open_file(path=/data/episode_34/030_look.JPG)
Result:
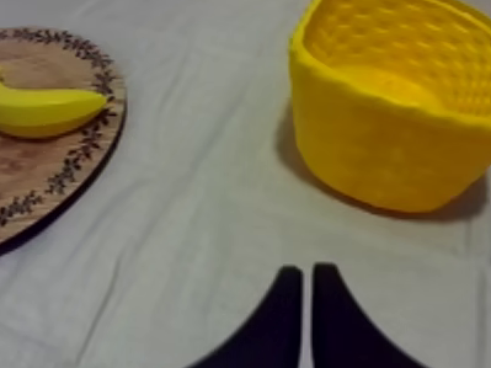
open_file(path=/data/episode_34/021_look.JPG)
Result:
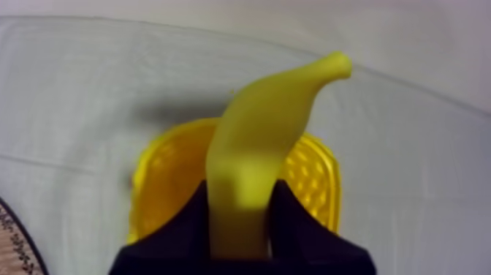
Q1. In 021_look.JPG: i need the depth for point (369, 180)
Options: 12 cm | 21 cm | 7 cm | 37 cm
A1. 37 cm

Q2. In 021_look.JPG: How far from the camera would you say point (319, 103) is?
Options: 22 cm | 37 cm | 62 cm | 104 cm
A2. 37 cm

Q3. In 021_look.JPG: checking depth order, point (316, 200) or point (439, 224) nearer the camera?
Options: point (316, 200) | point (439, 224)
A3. point (316, 200)

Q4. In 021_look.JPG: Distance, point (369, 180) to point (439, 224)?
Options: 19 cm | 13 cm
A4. 19 cm

